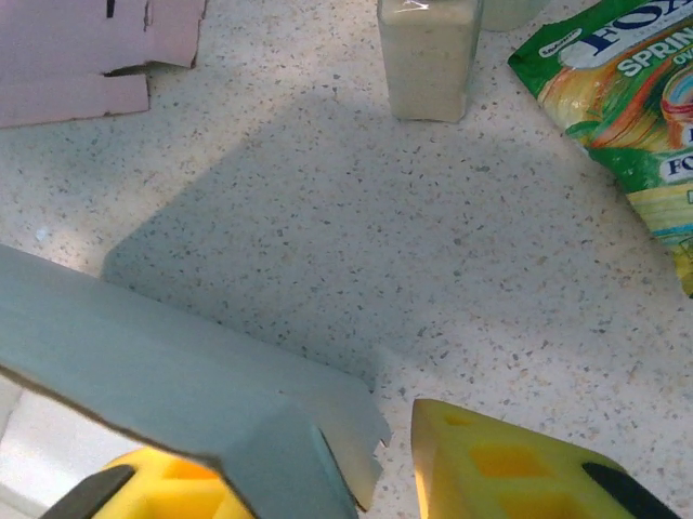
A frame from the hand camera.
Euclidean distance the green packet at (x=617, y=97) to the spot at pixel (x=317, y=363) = 7.9 inches
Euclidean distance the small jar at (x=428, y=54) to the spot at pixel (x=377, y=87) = 3.0 inches
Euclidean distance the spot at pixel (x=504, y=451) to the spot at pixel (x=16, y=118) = 14.8 inches
